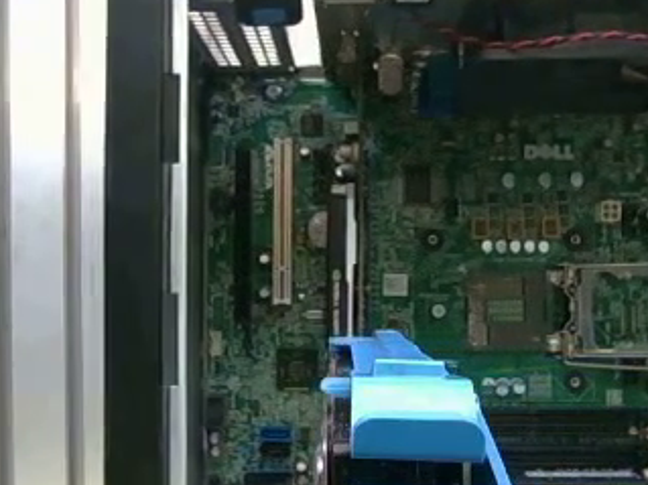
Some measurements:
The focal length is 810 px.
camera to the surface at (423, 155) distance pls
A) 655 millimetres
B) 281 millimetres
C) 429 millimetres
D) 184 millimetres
C
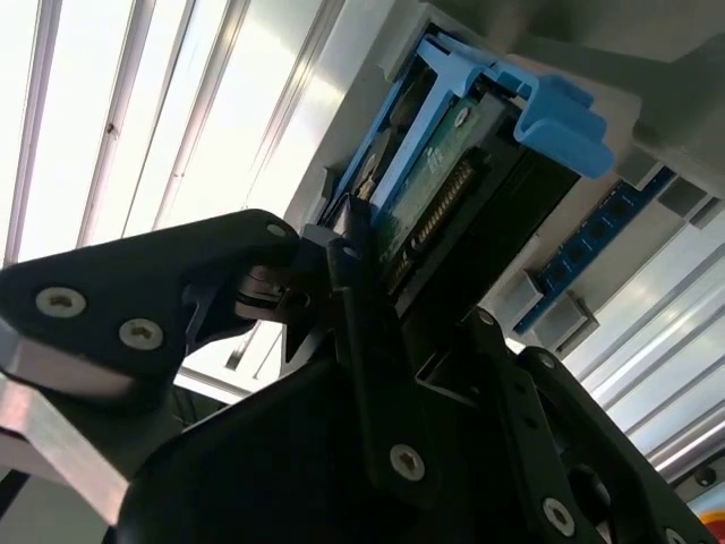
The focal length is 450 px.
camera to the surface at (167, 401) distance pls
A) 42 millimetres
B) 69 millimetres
B
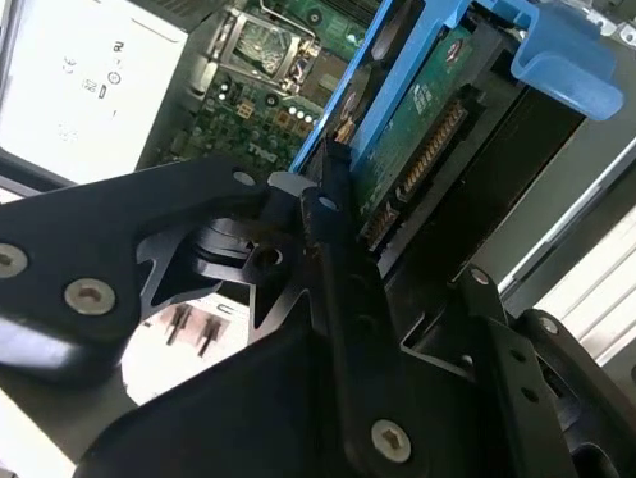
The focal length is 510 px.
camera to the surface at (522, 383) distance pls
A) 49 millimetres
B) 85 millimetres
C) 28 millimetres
B
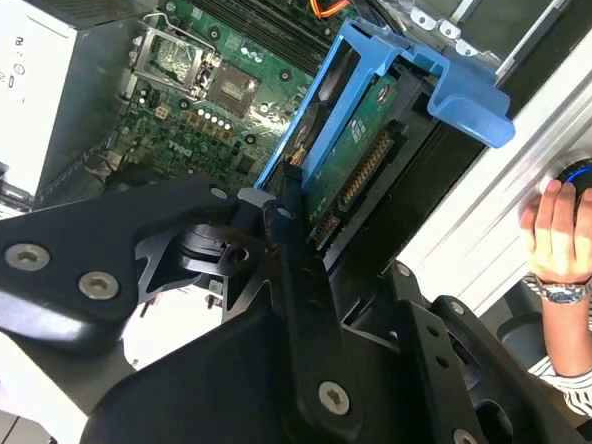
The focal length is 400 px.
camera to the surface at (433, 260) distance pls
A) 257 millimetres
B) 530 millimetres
B
